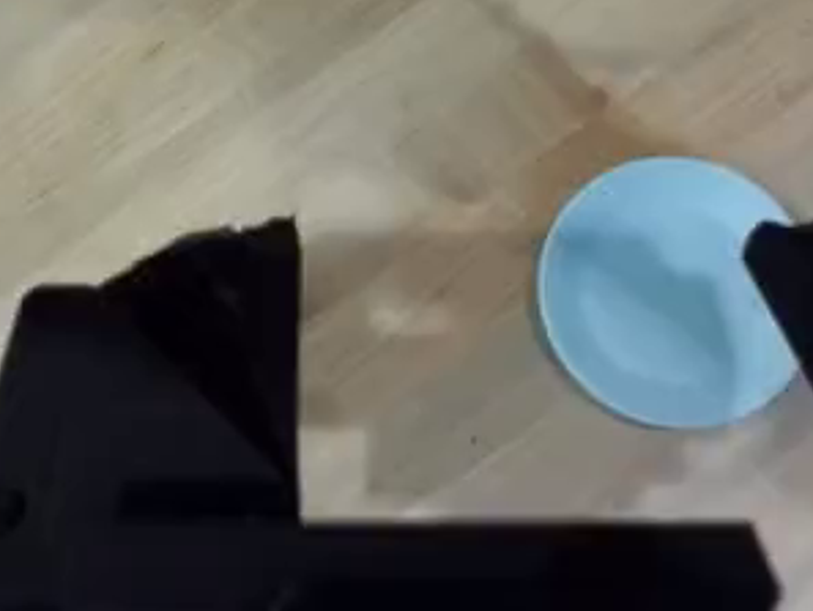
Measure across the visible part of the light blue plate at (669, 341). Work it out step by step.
Physical size ≈ 11.2 cm
Edges: (657, 159), (672, 424)
Size in the image = √((672 − 657)² + (424 − 159)²) = 265 px
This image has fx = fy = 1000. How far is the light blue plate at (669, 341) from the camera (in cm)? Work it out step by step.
Depth = focal length × physical size ÷ size in the image = 1000 × 11.2 ÷ 265 = 42.3 cm
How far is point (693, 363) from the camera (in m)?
0.420
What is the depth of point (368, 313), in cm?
44.2
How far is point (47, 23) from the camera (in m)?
0.482
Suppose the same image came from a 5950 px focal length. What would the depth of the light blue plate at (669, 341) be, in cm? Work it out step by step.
Depth = focal length × physical size ÷ size in the image = 5950 × 11.2 ÷ 265 = 251.5 cm
